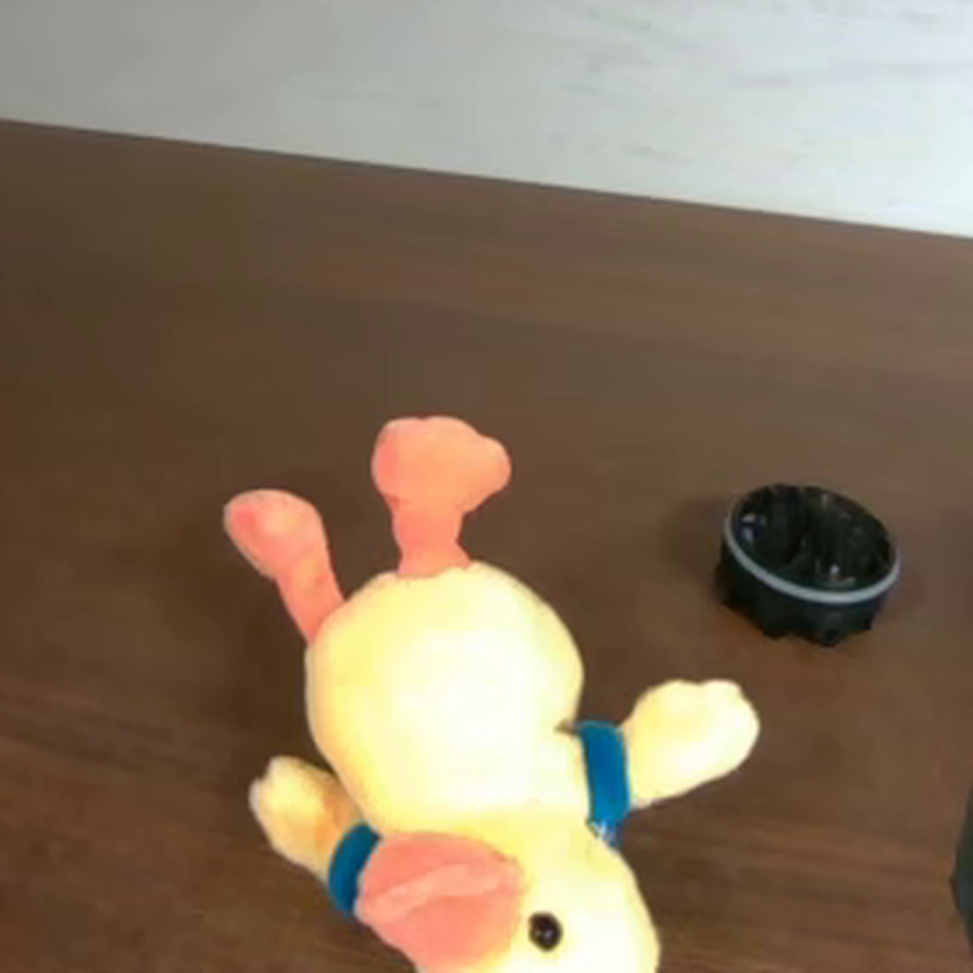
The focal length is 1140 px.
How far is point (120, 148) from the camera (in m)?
0.648
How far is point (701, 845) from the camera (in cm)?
28.7
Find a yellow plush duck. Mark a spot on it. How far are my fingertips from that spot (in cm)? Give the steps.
Where the fingertips would meet: pixel (422, 825), depth ≈ 9.5 cm
Yellow plush duck: pixel (453, 834), depth ≈ 22.8 cm
Forward = object depth - fingertip depth = 22.8 - 9.5 = 13.3 cm
Right of the fingertips ≈ 0.5 cm
Down from the fingertips ≈ 4.9 cm
Distance = √(forward² + right² + down²) = √(13.3² + 0.5² + 4.9²) = 14.2 cm
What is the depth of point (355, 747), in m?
0.250
